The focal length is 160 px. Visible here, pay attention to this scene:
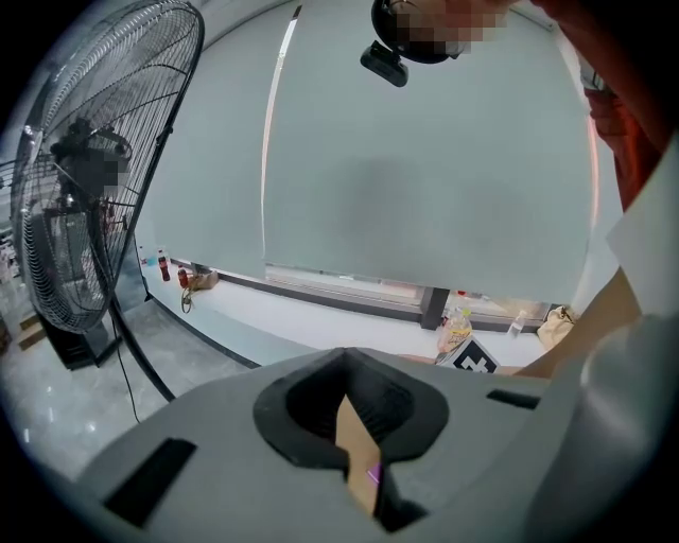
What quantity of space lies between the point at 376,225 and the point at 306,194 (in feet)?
1.028

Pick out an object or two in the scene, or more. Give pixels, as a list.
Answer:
- thin brown card strip (360,457)

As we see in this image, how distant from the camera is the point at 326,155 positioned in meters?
0.552

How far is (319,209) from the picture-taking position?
2.039 ft

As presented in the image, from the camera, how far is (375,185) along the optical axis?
54.1 cm

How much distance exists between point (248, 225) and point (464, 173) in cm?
97.3

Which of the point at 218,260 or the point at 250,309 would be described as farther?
the point at 218,260

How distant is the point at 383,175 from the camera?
0.524 metres

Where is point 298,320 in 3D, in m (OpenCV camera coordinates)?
(-0.197, 0.239, 0.714)

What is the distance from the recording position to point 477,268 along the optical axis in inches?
20.35

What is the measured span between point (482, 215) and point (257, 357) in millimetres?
1197

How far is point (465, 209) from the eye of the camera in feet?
1.569

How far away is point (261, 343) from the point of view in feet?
2.167

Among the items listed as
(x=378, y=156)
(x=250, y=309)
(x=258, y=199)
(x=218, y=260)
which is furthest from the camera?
(x=218, y=260)

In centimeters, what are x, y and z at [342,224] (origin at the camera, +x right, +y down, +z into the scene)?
(0.5, -17.9, 61.4)

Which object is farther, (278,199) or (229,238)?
(229,238)

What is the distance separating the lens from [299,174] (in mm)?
601

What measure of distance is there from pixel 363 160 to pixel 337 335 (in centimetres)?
70.0
